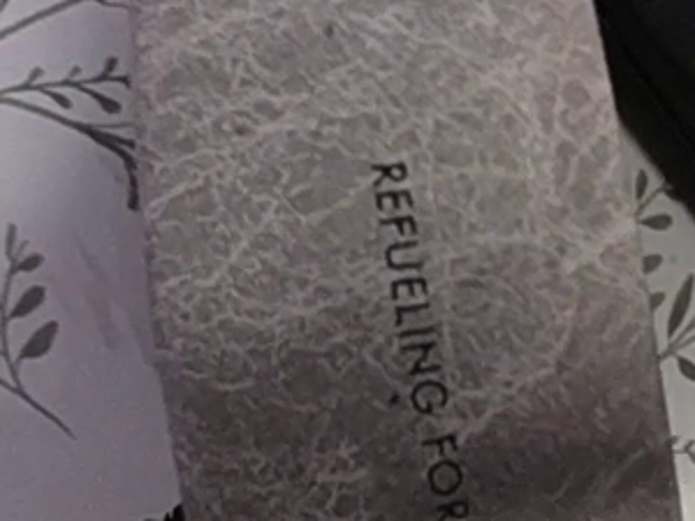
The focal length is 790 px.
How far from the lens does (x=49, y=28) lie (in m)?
0.124

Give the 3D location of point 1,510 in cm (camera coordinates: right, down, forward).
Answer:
(-5.6, 4.0, 11.5)

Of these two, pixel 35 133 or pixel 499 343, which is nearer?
pixel 499 343

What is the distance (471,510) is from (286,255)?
0.125ft

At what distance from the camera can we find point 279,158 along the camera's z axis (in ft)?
0.306

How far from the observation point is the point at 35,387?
11.8 cm

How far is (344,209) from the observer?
3.72 inches

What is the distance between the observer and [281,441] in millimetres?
90

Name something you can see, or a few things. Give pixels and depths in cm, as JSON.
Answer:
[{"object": "grey rectangular case", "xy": [376, 281], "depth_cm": 9.4}]

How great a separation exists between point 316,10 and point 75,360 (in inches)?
2.57

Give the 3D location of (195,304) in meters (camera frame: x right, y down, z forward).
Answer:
(-0.017, 0.005, 0.090)

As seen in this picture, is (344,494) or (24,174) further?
(24,174)

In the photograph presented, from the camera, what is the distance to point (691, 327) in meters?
0.141

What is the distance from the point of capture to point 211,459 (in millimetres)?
88

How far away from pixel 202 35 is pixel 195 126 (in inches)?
0.45

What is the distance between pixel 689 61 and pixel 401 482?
7.9 cm

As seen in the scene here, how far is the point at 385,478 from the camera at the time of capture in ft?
0.301

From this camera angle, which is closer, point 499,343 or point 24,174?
point 499,343
